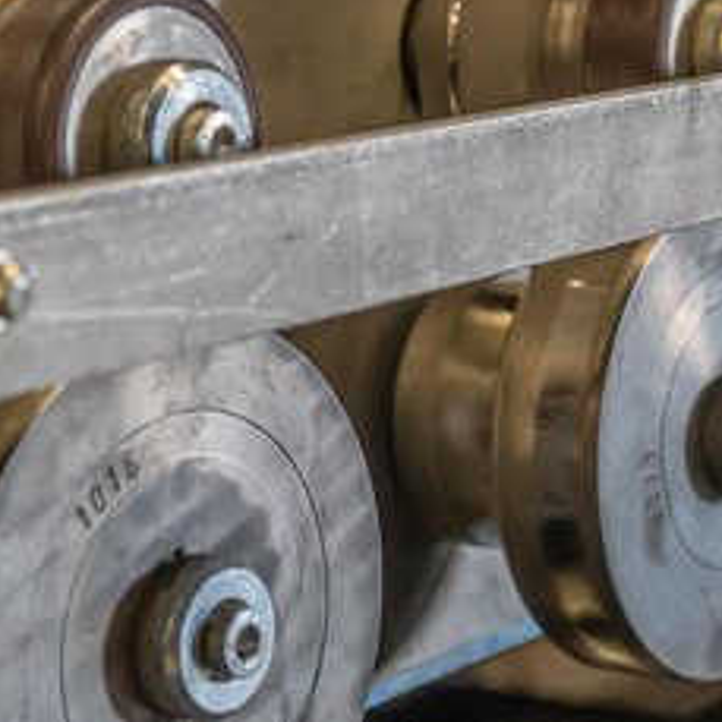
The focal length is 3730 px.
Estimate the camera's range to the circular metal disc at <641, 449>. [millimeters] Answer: 946
